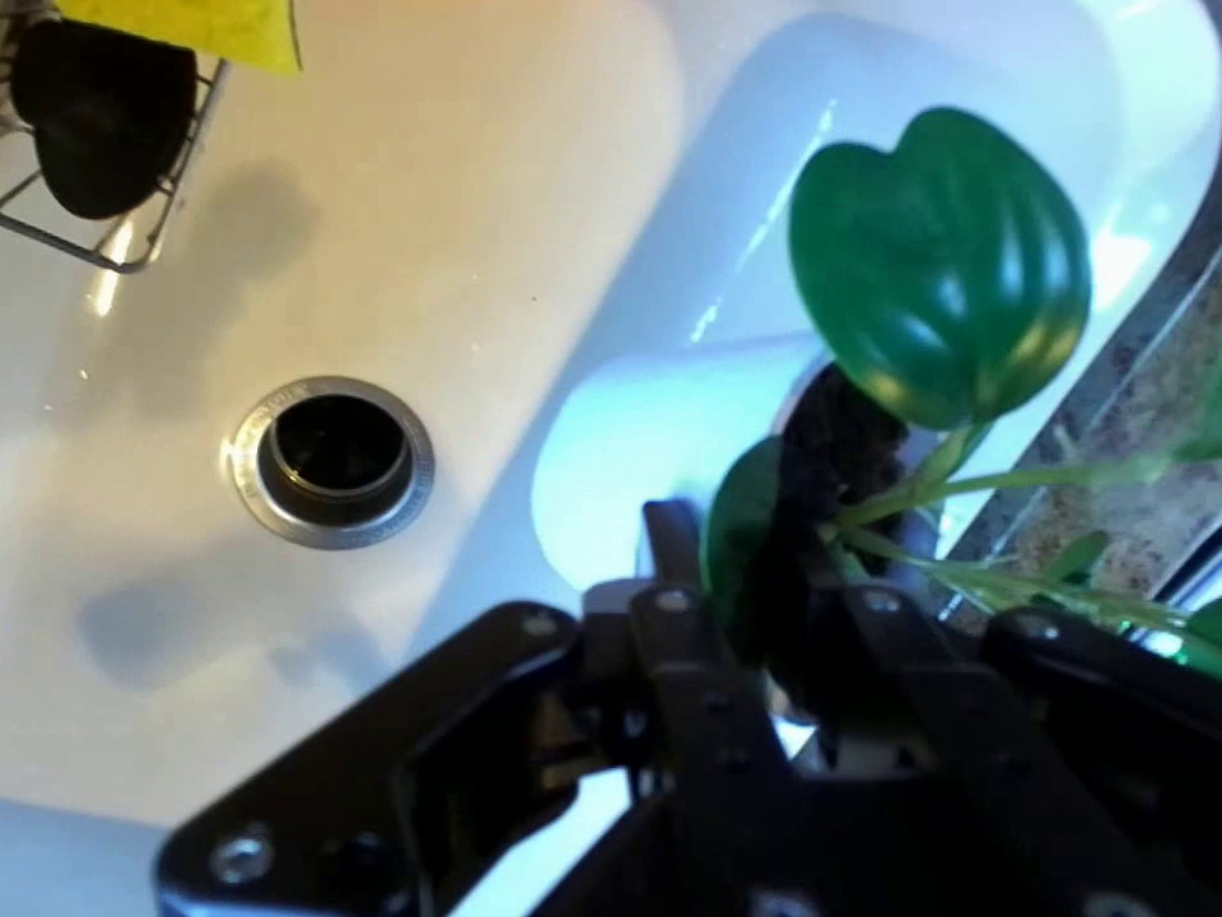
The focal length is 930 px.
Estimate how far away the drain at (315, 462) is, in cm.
52.7
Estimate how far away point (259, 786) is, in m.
0.091
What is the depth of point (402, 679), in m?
0.108
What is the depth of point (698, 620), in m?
0.123
